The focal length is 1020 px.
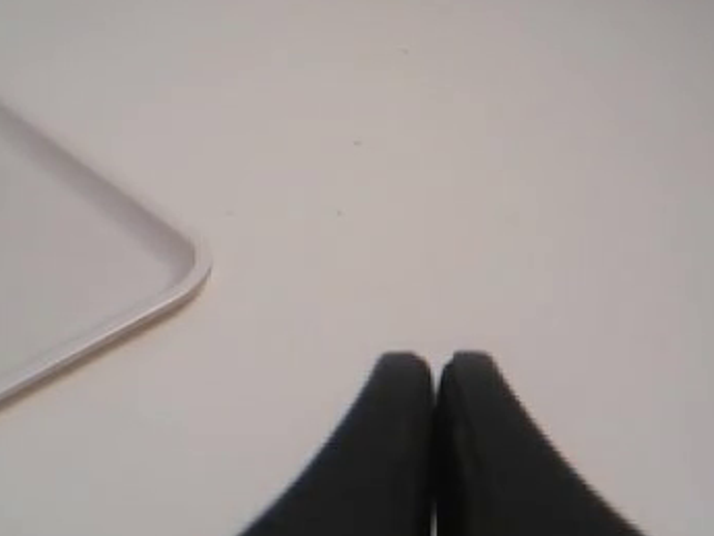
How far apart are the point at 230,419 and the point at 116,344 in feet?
0.209

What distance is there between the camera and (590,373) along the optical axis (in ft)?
1.264

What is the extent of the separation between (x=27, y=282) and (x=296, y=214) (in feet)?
0.391

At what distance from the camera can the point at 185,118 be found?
1.804 ft

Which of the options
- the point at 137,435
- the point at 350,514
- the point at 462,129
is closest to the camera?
the point at 350,514

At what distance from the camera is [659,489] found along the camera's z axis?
34.1 centimetres

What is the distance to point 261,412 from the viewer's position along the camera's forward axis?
0.376m

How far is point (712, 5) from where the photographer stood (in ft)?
2.150

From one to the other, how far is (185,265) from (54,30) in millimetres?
274

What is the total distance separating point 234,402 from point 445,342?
8.4 centimetres

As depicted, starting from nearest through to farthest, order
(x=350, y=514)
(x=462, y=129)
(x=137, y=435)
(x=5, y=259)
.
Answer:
(x=350, y=514) → (x=137, y=435) → (x=5, y=259) → (x=462, y=129)

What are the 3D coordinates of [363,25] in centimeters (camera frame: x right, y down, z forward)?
(0.4, -15.4, 64.2)

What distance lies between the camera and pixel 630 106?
549 millimetres

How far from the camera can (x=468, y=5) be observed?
2.178ft

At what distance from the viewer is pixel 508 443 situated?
9.4 centimetres

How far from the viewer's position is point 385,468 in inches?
3.52

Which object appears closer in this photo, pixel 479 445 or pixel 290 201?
pixel 479 445

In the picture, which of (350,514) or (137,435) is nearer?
(350,514)

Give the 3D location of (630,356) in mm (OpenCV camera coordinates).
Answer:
(105, 34, 392)

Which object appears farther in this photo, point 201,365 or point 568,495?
point 201,365

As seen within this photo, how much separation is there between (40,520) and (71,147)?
230mm

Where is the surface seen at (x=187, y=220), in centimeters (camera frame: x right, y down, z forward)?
(-7.8, -2.2, 47.5)

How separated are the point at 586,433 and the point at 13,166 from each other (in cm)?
31.0
